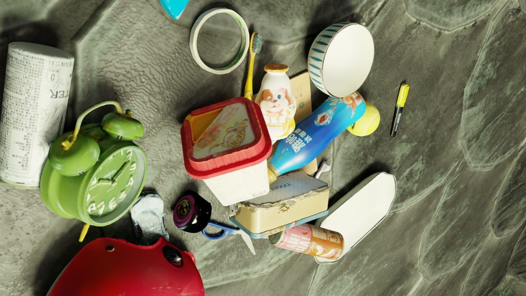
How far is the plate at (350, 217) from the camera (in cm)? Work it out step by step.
Opposite edges: (314, 257), (396, 184)
True size ~ 25.1 cm
Size in pixels = sqrt((396 - 314)**2 + (257 - 184)**2) = 110 px
Focal length ~ 380 px
Depth = focal length * true size / size in pixels = 380 * 25.1 / 110 = 86.7 cm
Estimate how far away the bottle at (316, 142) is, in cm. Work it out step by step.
Opposite edges: (268, 175), (359, 94)
True size ~ 20.7 cm
Size in pixels = sqrt((359 - 268)**2 + (175 - 94)**2) = 122 px
Depth = focal length * true size / size in pixels = 380 * 20.7 / 122 = 64.5 cm
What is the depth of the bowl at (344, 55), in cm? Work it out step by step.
Opposite edges: (340, 22), (340, 97)
True size ~ 12.1 cm
Size in pixels = 97 - 22 = 75 px
Depth = focal length * true size / size in pixels = 380 * 12.1 / 75 = 61.3 cm
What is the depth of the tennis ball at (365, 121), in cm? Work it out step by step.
Opposite edges: (374, 105), (354, 135)
True size ~ 6.8 cm
Size in pixels = sqrt((374 - 354)**2 + (135 - 105)**2) = 36 px
Depth = focal length * true size / size in pixels = 380 * 6.8 / 36 = 71.8 cm
